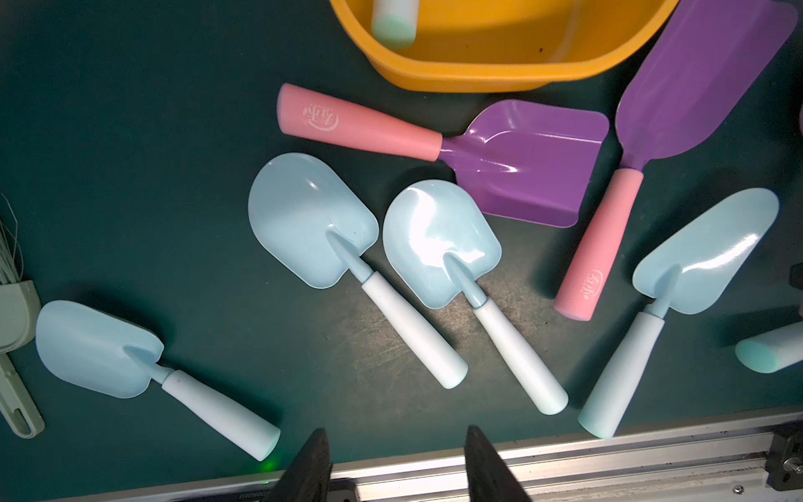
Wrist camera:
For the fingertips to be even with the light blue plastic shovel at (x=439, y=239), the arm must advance 12.9 centimeters.
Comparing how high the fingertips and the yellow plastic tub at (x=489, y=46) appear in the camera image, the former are lower.
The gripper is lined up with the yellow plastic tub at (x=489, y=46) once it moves 5.9 centimeters right and 12.4 centimeters up.
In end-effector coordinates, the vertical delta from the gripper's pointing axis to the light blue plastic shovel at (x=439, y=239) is 0.9 centimeters up.
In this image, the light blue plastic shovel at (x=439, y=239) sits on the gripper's right.
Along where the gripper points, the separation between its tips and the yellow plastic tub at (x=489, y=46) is 15.8 centimeters.
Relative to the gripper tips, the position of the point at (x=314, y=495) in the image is lower.
